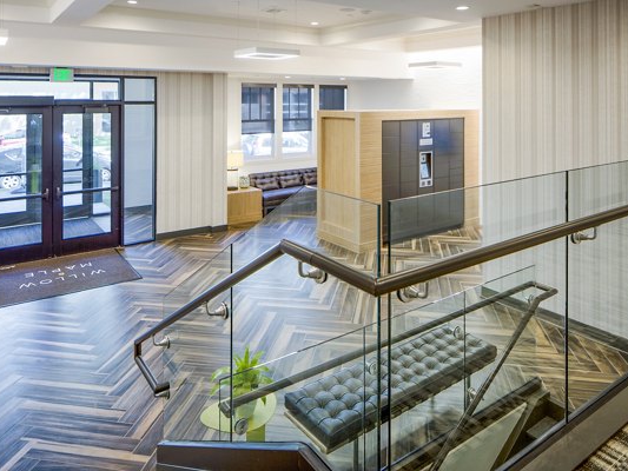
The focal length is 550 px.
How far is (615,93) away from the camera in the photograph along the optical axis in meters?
4.68

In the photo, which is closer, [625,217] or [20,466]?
[625,217]

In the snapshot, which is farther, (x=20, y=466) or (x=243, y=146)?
(x=243, y=146)

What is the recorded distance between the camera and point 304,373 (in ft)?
6.83

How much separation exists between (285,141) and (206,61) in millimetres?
3993

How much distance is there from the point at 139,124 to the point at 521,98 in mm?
6367

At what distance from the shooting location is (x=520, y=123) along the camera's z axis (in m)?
5.39

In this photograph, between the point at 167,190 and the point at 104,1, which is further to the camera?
the point at 167,190

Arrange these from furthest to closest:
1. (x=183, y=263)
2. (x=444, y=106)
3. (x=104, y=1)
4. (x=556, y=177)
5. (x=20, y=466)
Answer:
(x=444, y=106) → (x=183, y=263) → (x=104, y=1) → (x=20, y=466) → (x=556, y=177)

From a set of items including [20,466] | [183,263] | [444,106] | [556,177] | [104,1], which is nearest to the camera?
[556,177]

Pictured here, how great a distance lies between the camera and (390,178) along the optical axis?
9064mm

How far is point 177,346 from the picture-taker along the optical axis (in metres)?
3.64

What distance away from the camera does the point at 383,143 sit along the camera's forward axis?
8.86m

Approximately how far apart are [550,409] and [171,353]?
252cm

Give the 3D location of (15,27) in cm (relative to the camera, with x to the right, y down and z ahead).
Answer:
(-384, -268, 717)

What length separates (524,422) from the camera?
206 centimetres

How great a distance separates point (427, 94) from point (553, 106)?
6530 mm

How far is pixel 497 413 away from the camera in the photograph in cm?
202

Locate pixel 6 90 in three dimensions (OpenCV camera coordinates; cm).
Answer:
(-436, -207, 790)

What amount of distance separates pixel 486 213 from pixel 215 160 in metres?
8.47

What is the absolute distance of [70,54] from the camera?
7673mm

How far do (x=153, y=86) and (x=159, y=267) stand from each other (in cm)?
319

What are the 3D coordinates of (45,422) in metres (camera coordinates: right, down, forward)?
(-1.95, 1.36, 4.05)
